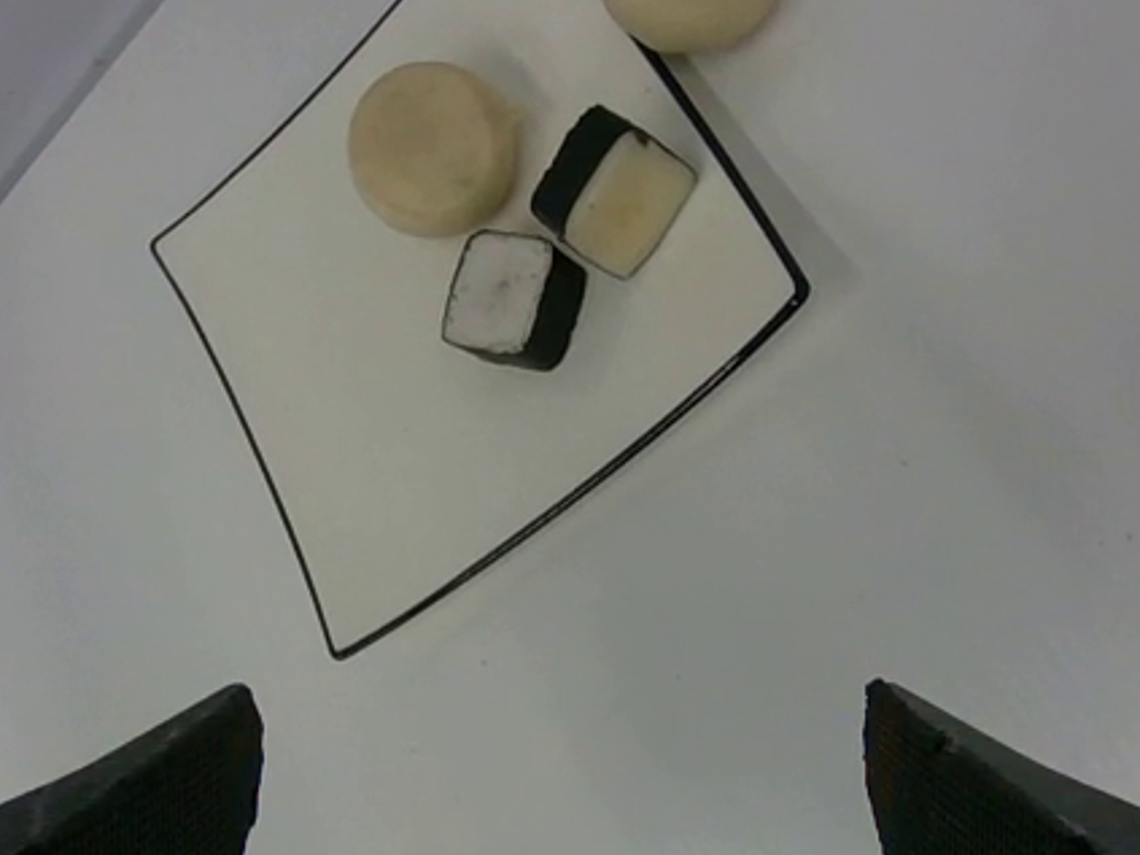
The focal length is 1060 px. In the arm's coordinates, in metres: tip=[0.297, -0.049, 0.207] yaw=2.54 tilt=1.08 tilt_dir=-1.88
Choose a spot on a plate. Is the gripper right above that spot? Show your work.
Plate: at (362, 508)
Spot straight below the gripper: (871, 703)
Error right in the picture ≈ -0.191 m
Error up in the picture ≈ 0.077 m
Picture right, in the arm's axes = (cos(yaw), sin(yaw)) = (cos(2.54), sin(2.54)) = (-0.824, 0.566)
Picture up, in the arm's axes = (-sin(yaw), cos(yaw)) = (-0.566, -0.824)
Move = error right × picture right + error up × picture up = -0.191 × (-0.824, 0.566) + 0.077 × (-0.566, -0.824) = (0.114, -0.172) m
Goal = tip + move = (0.297, -0.049) + (0.114, -0.172) = (0.411, -0.221) m
Distance to move = √(0.114² + (-0.172)²) = 0.206 m
Lined up (within 0.02 m)? 0.206 ≥ 0.02, so no
